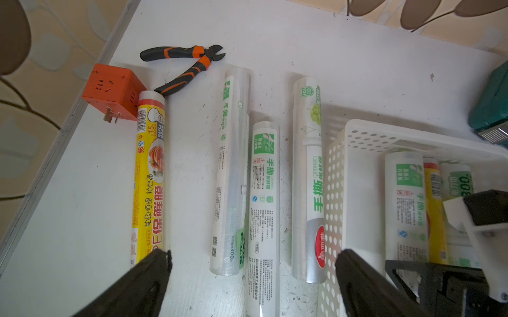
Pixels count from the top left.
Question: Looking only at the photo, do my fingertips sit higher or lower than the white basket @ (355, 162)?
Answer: In the photo, the fingertips appear lower than the white basket @ (355, 162).

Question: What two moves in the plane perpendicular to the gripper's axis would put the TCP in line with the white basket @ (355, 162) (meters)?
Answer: You'd move 0.189 m right and 0.068 m down.

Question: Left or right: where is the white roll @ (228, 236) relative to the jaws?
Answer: It's left for the white roll @ (228, 236).

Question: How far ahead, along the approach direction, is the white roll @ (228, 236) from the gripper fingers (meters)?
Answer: Approx. 0.107 m.

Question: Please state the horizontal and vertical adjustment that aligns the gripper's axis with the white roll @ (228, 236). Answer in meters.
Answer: You'd move 0.034 m left and 0.110 m down.

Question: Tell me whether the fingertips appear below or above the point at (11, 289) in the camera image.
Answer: The fingertips appear above the point at (11, 289) in the camera image.

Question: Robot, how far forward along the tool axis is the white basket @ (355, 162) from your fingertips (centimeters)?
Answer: 22.7 cm in the pointing direction.

